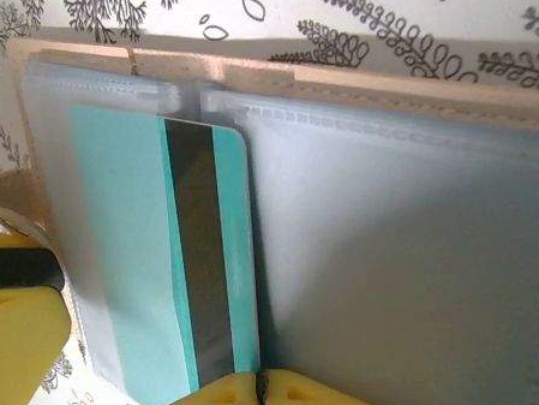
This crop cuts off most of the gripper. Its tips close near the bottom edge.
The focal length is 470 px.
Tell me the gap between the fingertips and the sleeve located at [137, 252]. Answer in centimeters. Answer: about 4.2 cm
